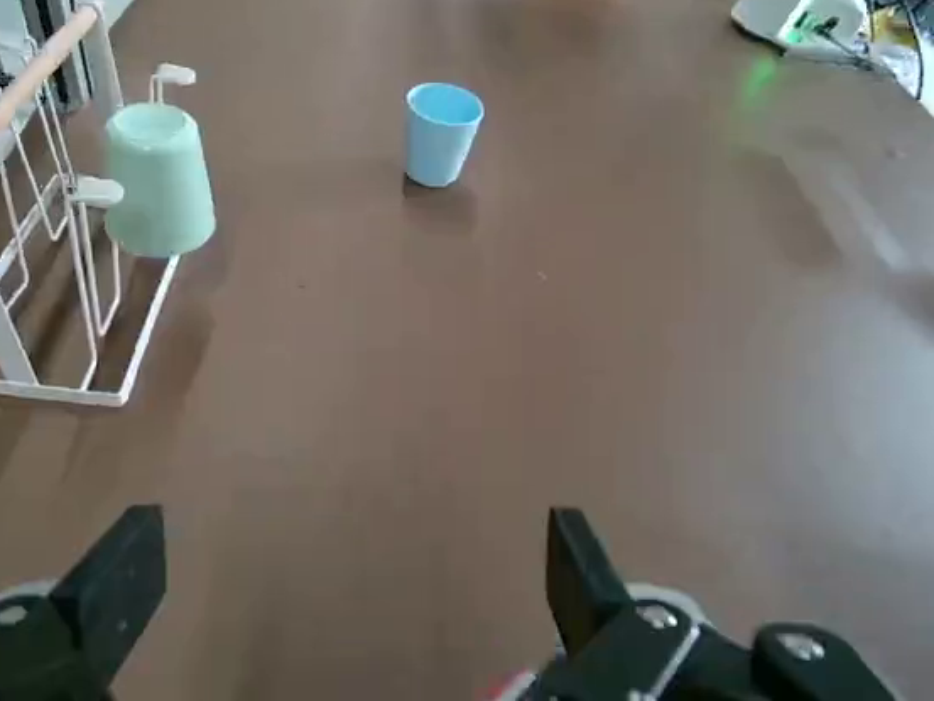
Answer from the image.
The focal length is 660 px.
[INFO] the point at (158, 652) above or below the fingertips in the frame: below
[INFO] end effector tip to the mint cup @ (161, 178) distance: 320 mm
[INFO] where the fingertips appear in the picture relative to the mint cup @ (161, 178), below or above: below
